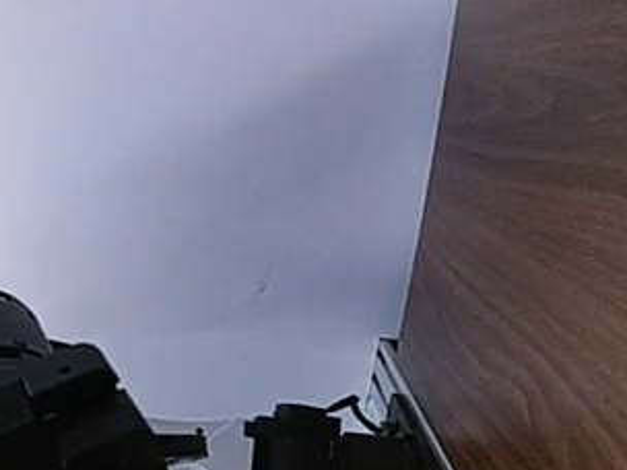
In the actual world, the spot at pixel column 543, row 143 is how far from the spot at pixel column 81, row 151?
[A] 69 centimeters [B] 47 centimeters
-> [B]
In the actual world, the spot at pixel column 413, row 215 is how far from the spot at pixel column 411, row 91?
[A] 9 centimeters [B] 13 centimeters [C] 6 centimeters
-> [B]
In the actual world, the spot at pixel column 413, row 161 is how far from the spot at pixel column 122, row 400?
[A] 61 centimeters [B] 96 centimeters [C] 150 centimeters
-> [A]
